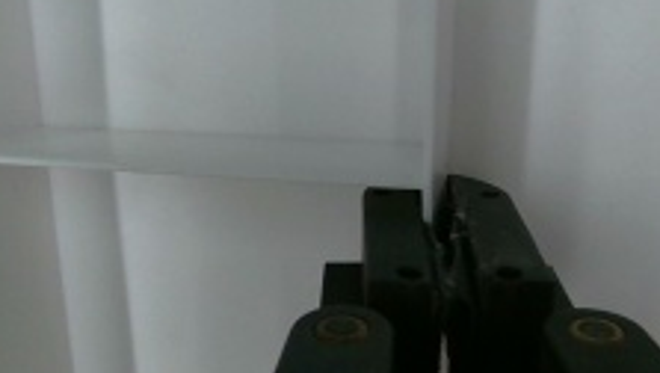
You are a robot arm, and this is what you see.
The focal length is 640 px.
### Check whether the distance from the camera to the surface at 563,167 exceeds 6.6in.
nope

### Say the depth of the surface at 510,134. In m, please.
~0.104m

